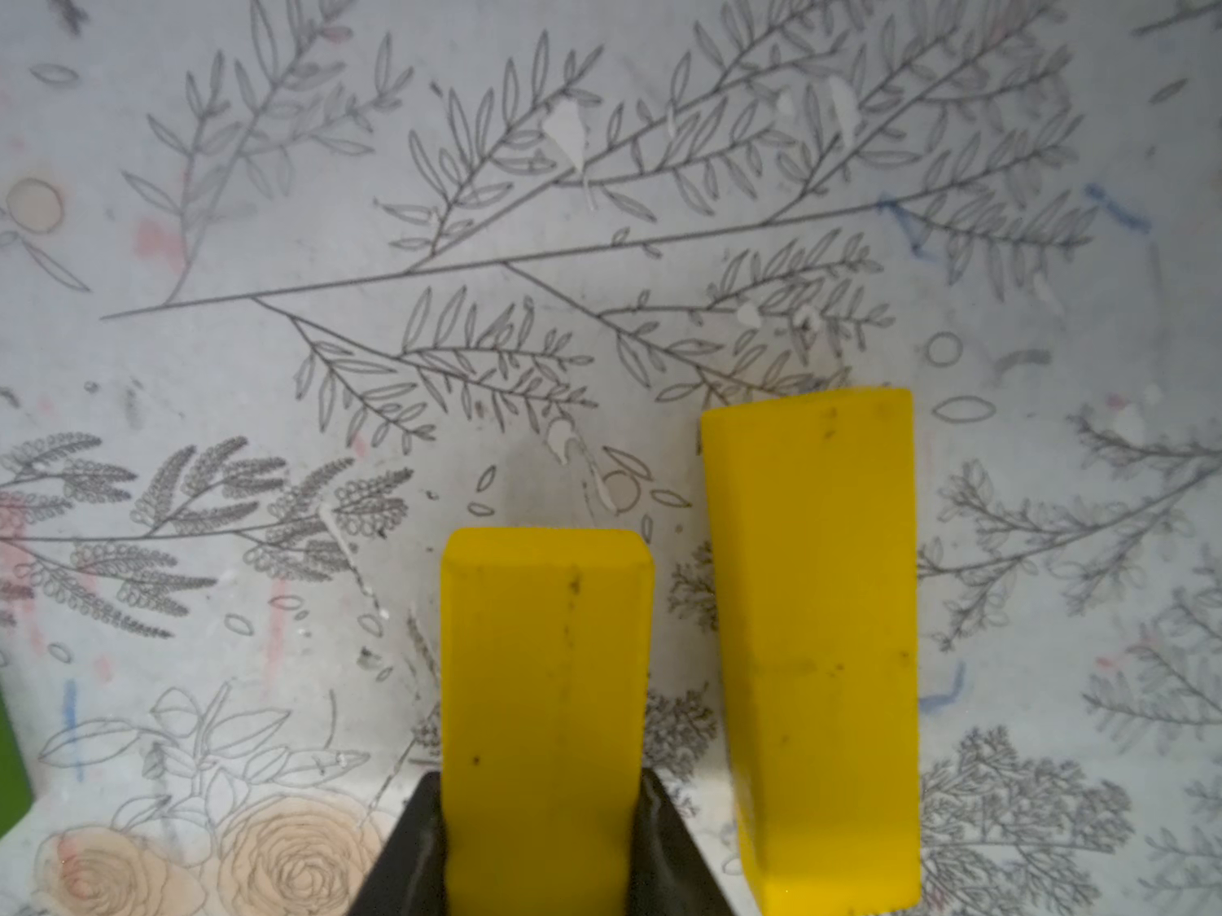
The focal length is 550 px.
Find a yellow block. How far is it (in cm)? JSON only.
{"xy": [548, 595], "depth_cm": 7.7}
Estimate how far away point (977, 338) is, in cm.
9.8
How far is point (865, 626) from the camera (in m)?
0.090
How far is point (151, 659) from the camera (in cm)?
10.5
